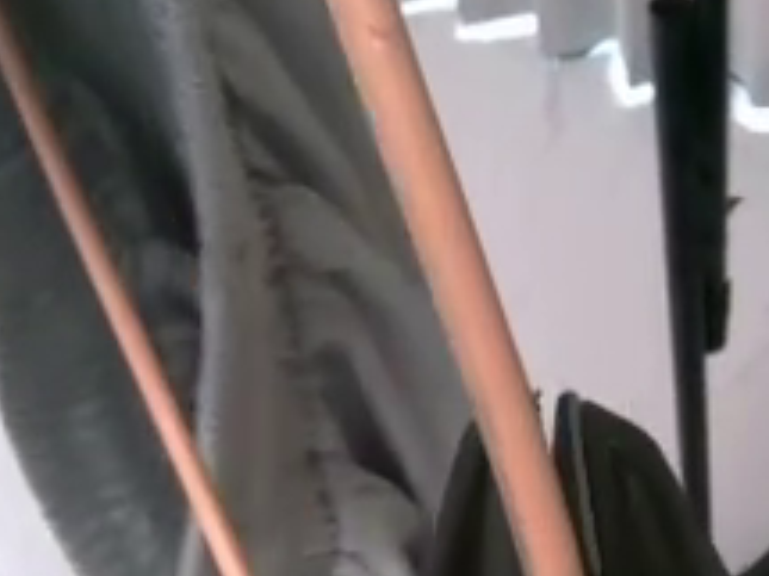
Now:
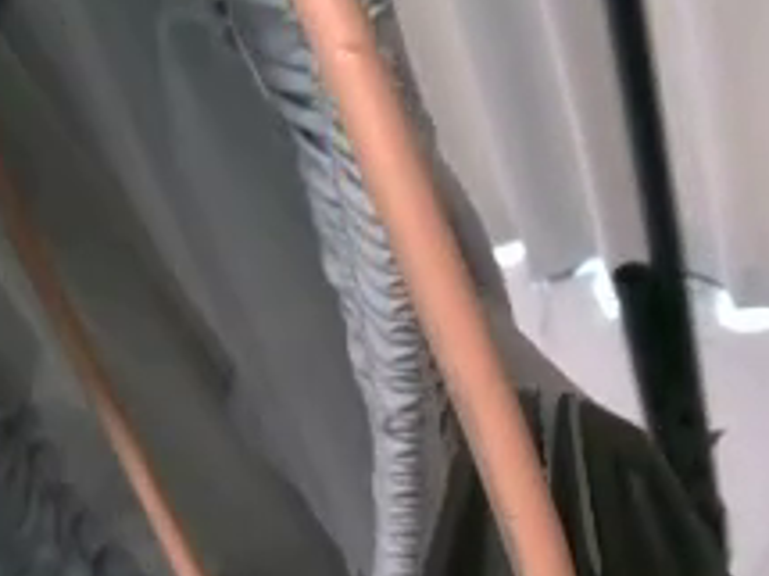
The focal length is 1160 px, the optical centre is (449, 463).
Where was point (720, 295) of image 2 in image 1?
[739, 90]
